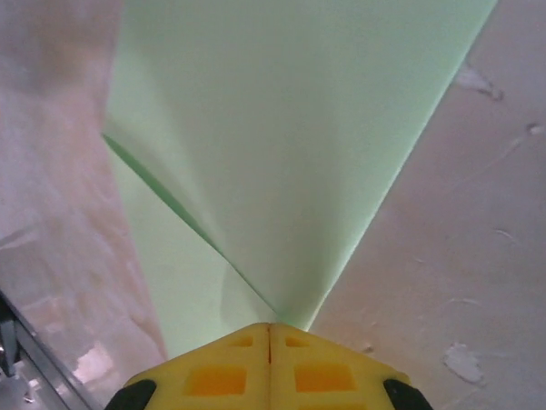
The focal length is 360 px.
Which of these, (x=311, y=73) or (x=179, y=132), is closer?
(x=311, y=73)

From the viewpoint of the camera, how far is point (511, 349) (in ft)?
0.21

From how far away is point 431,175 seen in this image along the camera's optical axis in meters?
0.07

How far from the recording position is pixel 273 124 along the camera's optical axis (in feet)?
0.28

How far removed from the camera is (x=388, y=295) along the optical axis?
7.6cm

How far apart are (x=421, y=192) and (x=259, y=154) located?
0.128 ft

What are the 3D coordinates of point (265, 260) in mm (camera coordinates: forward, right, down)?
(96, -2, 15)

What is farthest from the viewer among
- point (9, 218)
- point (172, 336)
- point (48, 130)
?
point (9, 218)

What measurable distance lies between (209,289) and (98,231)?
0.07 m

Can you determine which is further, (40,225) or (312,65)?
(40,225)

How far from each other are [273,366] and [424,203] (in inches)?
1.66

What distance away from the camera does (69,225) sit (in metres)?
0.17

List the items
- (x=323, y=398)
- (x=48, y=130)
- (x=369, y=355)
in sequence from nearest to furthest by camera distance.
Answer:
(x=323, y=398), (x=369, y=355), (x=48, y=130)

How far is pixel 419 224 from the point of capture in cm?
6.9

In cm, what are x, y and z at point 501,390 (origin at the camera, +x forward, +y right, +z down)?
(6.7, 4.3, 3.5)

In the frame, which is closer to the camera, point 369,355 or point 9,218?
point 369,355

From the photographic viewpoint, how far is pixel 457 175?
6.3cm

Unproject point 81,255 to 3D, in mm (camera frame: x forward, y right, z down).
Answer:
(169, -92, 24)

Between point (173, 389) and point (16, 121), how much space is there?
0.18m

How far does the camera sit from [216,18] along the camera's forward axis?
87mm

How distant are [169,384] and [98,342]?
0.14 m

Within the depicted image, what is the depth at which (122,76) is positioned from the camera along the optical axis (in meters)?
0.12

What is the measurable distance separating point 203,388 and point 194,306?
51mm
